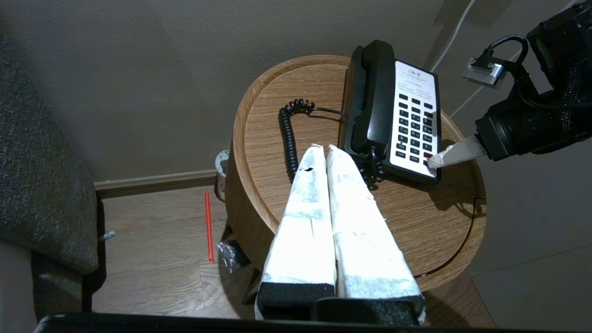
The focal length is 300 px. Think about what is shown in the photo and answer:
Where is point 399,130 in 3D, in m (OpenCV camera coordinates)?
(0.154, -0.059, 0.441)

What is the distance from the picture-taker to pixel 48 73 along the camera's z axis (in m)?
0.52

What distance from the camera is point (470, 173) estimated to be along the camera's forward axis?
0.49 meters

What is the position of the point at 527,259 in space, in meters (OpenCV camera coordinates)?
(0.687, 0.262, 0.879)

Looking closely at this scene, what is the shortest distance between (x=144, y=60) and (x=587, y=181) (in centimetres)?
102.2

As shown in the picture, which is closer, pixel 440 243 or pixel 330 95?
pixel 440 243

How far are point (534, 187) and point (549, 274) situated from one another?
0.25 meters

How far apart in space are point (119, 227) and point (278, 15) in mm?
779

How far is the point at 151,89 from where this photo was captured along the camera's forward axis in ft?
2.02

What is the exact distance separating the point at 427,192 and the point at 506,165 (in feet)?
2.03

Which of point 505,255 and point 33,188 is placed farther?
point 505,255

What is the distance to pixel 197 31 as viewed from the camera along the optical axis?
0.53m

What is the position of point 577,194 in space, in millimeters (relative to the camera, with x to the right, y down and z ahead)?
(702, 59, 740)

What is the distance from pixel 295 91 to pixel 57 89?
44.8 cm

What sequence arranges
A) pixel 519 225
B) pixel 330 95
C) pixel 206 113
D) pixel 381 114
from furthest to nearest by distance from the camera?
1. pixel 519 225
2. pixel 206 113
3. pixel 330 95
4. pixel 381 114

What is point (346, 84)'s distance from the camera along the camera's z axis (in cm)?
52.1

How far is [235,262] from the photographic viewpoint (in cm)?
91.9

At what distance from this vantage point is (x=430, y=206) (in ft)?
1.45

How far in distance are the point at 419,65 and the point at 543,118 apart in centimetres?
50.8

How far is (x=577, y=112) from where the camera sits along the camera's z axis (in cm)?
29.1

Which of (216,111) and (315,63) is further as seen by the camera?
(216,111)

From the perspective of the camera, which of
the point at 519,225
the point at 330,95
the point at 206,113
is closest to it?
the point at 330,95

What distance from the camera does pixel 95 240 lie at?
0.73 m
